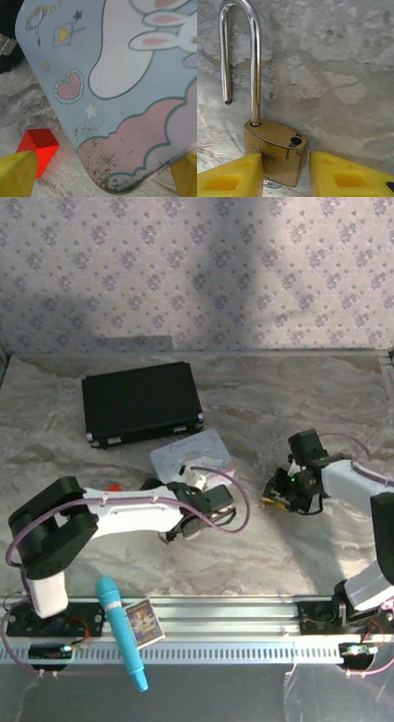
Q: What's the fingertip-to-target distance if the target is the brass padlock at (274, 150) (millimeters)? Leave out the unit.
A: 11
